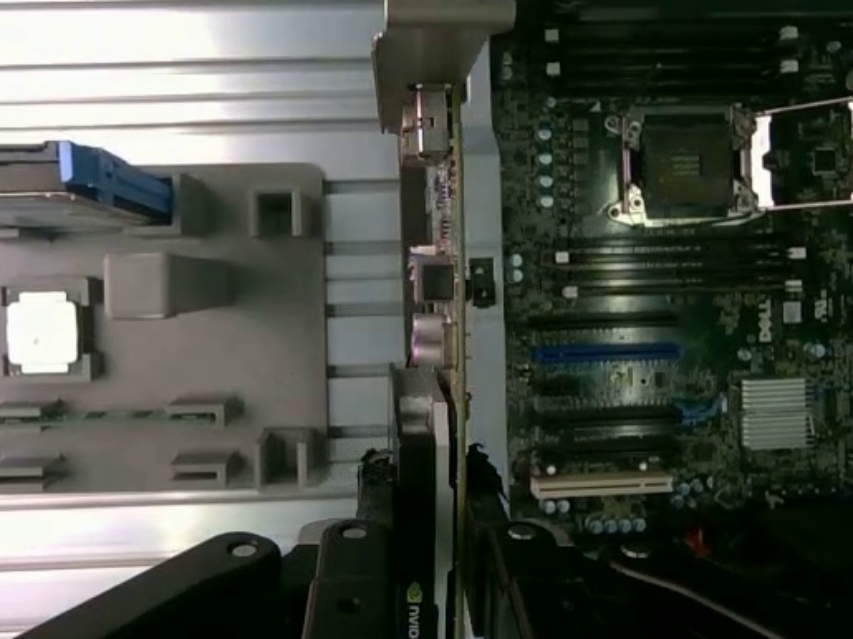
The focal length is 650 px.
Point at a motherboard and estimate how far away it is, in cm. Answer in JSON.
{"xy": [704, 295], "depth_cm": 41.1}
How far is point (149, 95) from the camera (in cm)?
41.9
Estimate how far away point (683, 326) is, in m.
0.41
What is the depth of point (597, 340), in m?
0.41
